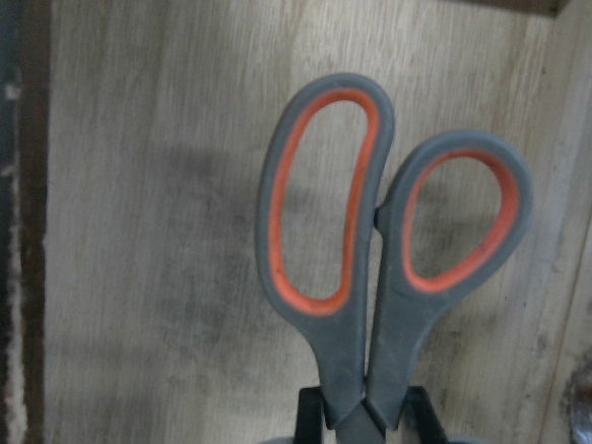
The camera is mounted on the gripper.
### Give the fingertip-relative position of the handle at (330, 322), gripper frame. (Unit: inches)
Along the gripper's own axes, the handle at (330, 322) is offset from the fingertips by 0.4 inches to the left, 1.5 inches up and 0.8 inches back.

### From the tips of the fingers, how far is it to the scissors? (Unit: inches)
Distance from the claw tips to the scissors is estimated at 0.8 inches.

